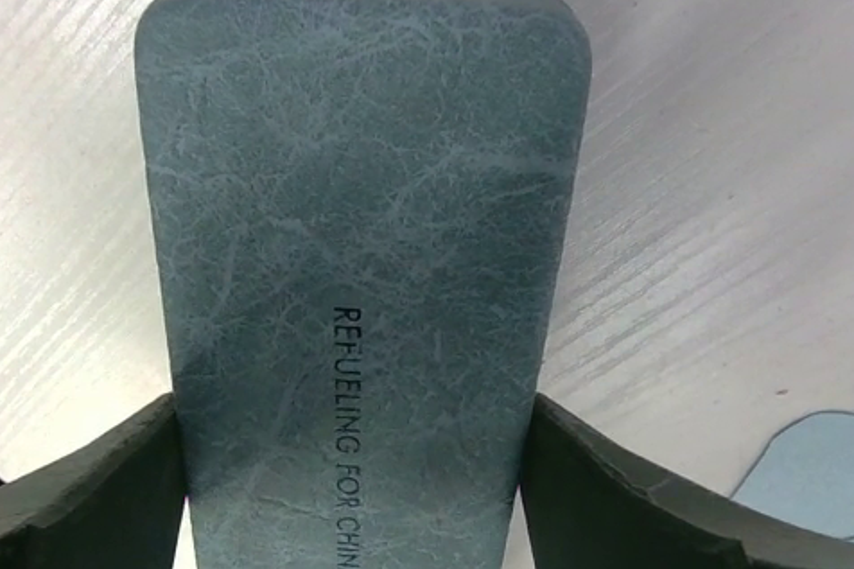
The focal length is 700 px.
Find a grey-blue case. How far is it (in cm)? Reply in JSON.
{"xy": [359, 140], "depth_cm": 10.4}
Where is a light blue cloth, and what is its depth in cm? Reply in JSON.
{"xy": [842, 476], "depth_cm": 16.4}
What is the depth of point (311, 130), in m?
0.104
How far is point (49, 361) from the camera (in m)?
0.169
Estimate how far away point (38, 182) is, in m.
0.146
